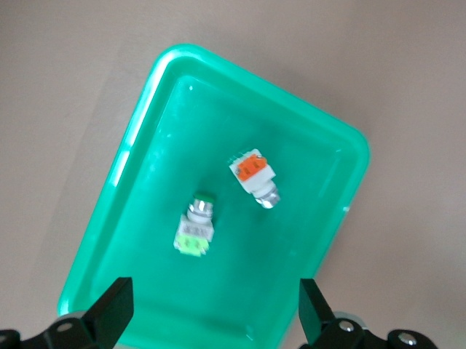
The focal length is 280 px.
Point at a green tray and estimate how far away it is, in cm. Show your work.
Location: (204, 112)
Opposite edges: (110, 172), (318, 266)
Size in the image = √((318 - 110)² + (266 - 172)²) = 228 px
Real size ≈ 26.2 cm
Depth = focal length · real size / size in the image = 280 · 26.2 / 228 = 32.2 cm
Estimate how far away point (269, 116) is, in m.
0.325
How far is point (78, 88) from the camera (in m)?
0.285
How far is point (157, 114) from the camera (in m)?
0.298
